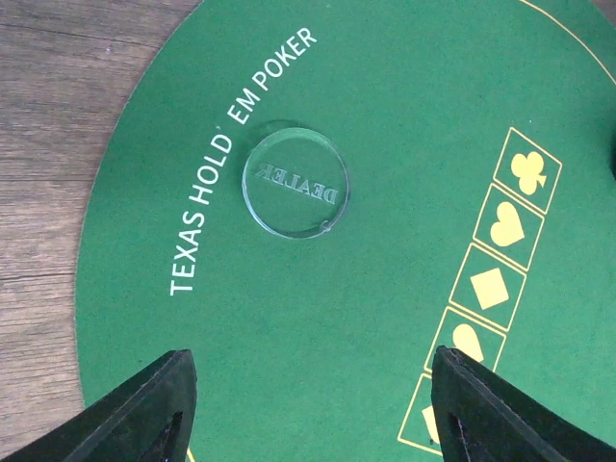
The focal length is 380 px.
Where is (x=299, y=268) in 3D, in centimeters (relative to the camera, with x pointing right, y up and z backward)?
(-0.7, -1.9, -21.1)

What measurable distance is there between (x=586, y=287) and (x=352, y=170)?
21.3 cm

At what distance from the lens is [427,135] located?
0.795ft

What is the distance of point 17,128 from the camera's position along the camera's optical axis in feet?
0.560

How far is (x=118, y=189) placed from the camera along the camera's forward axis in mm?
182

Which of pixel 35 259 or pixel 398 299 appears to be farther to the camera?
pixel 398 299

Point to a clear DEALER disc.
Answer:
[294,191]

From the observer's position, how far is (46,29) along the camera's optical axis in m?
0.176

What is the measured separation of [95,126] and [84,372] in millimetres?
117

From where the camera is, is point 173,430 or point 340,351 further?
point 340,351

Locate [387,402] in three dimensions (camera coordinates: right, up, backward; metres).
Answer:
(0.046, -0.102, -0.227)

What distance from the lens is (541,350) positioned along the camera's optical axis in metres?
0.270

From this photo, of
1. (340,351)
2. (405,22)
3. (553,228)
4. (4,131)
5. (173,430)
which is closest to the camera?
(173,430)

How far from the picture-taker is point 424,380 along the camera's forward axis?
236 millimetres

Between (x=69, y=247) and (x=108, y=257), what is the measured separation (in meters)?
0.018

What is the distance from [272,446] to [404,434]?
8.4 cm

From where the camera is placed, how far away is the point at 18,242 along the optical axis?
0.556 ft

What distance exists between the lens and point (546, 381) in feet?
0.888
